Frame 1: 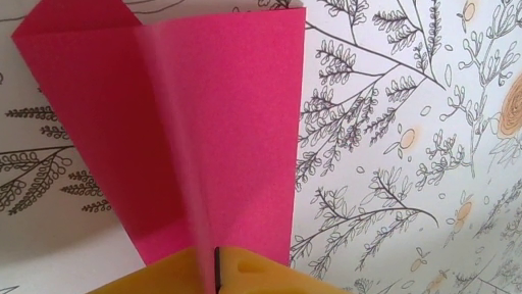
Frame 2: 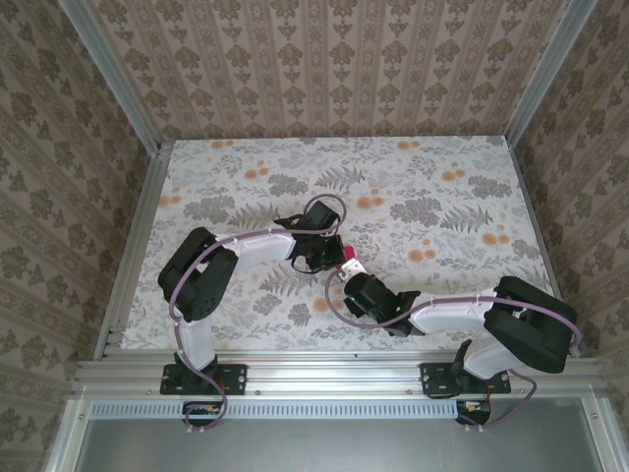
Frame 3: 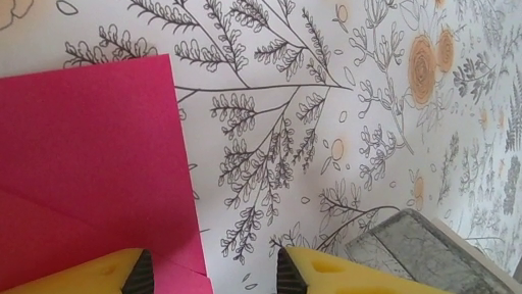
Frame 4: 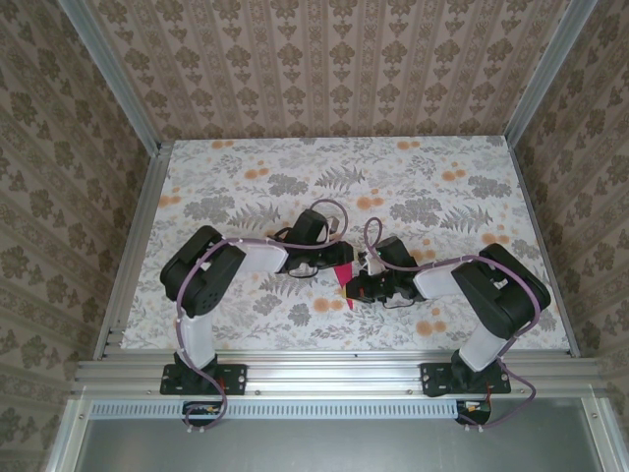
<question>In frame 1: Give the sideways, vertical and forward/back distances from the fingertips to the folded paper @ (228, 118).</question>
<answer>The TCP reaches the folded paper @ (228, 118) after a tool-frame translation of 0.4 cm to the right, 2.5 cm up and 2.8 cm forward.</answer>
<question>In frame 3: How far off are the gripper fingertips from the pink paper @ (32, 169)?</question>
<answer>Distance from the claw tips to the pink paper @ (32, 169) is estimated at 4.6 cm.</answer>
